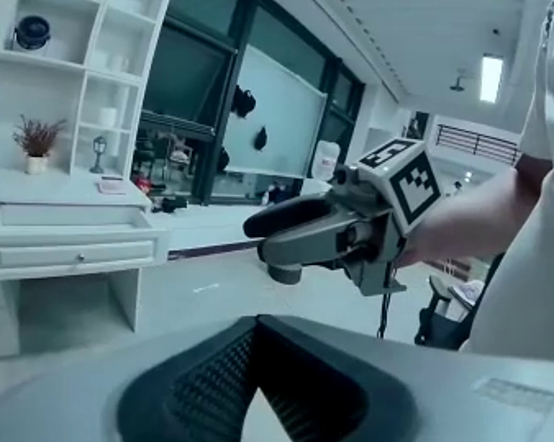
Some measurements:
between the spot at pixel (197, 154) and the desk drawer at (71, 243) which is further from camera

Looks like the spot at pixel (197, 154).

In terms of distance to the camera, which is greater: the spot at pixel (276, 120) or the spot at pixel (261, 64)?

The spot at pixel (276, 120) is deeper.

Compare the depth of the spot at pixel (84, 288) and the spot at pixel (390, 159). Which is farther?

The spot at pixel (84, 288), it's more distant.

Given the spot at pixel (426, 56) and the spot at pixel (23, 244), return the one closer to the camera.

The spot at pixel (23, 244) is closest.

